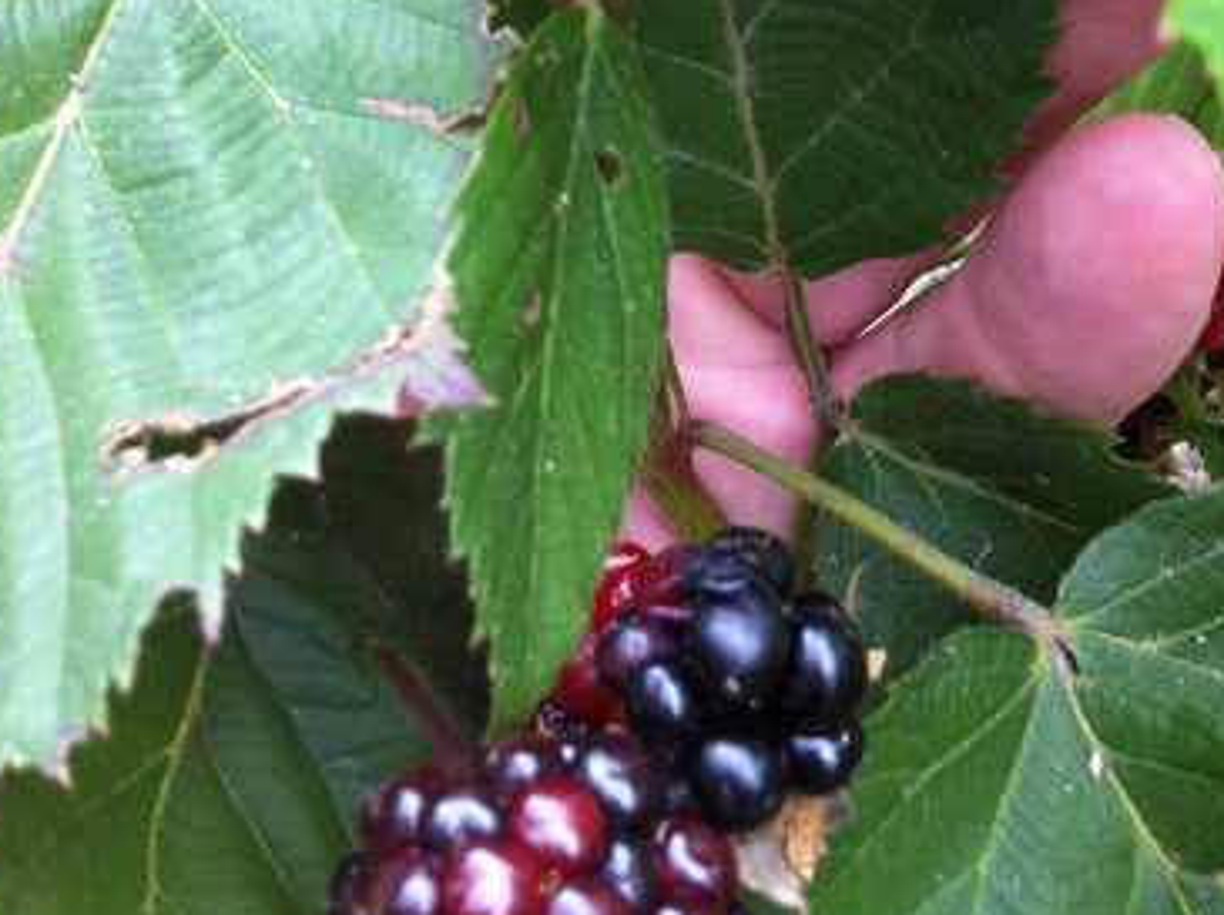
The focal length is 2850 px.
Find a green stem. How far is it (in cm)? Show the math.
Position in the image: (883, 534)
Endpoints: (692, 420), (1058, 635)
Span in pixels = sqrt((1058 - 692)^2 + (635 - 420)^2) = 424 px
Real span: about 2.5 cm
Depth = focal length * real span / span in pixels = 2850 * 2.5 / 424 = 16.8 cm
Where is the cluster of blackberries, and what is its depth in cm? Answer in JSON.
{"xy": [598, 849], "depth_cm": 14.5}
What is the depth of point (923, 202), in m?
0.181
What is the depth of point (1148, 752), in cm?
16.7
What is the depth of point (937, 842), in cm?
16.6
